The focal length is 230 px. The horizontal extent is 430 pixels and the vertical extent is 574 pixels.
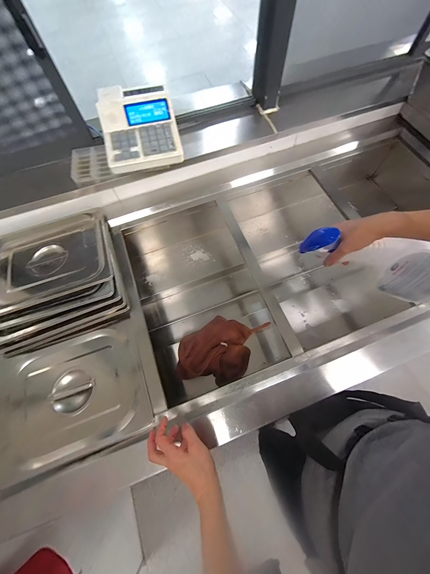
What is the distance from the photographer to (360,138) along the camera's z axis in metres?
0.85

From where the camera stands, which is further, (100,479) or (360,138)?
(100,479)

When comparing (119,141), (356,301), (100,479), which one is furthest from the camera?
(100,479)

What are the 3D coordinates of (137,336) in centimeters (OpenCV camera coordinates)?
(-19.3, 12.3, 57.2)

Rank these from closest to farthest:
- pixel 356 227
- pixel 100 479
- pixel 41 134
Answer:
pixel 356 227 → pixel 41 134 → pixel 100 479

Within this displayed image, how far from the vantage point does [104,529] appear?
0.90 meters

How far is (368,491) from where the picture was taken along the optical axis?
0.24 m

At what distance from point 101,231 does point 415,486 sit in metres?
0.75

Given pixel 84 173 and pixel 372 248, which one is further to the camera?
pixel 84 173

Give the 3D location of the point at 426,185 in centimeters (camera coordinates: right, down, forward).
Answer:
(72.3, -34.7, 78.5)

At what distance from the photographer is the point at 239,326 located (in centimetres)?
71.7

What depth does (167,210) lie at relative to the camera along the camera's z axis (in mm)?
722

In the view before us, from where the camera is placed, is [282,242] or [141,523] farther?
[141,523]

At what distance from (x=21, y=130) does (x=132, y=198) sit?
53.4 cm

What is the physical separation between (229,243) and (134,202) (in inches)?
14.19

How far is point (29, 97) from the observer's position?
813 millimetres

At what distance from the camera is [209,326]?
0.71m

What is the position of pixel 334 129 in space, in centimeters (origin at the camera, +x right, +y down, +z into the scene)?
(42.2, -55.5, 81.0)

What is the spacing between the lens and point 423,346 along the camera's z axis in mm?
518

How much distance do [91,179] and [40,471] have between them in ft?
2.30

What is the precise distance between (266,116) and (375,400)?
0.86 meters

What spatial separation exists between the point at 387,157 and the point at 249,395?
3.343 ft

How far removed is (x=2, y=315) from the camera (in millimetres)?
559
